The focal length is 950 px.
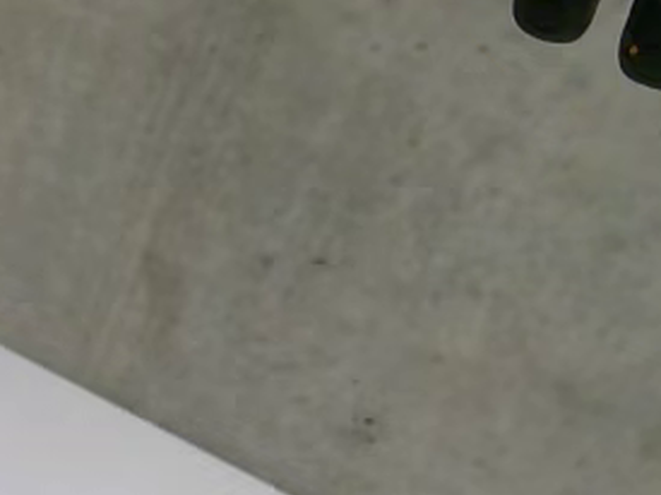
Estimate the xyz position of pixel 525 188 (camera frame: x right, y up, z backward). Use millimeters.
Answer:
(128, 38, -640)

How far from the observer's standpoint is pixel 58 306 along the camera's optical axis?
72.7 centimetres

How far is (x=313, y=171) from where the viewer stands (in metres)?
0.67

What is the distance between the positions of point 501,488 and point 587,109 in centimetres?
26.3

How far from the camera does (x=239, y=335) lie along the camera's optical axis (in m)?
0.70

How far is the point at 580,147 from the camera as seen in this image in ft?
2.06

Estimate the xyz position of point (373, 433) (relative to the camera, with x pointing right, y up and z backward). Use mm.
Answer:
(30, -134, -679)

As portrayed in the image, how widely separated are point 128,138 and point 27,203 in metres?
0.10

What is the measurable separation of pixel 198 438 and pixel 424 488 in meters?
0.17

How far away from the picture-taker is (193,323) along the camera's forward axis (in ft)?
2.31

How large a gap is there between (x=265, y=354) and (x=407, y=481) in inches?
5.39

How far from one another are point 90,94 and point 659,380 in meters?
0.45

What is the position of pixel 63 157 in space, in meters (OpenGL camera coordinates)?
(-0.203, 0.068, -0.713)

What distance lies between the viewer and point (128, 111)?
2.290 feet

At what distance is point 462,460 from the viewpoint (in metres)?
0.67

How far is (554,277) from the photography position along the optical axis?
2.103ft

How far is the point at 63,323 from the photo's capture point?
0.73 metres

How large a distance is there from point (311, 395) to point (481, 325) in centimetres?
13.3
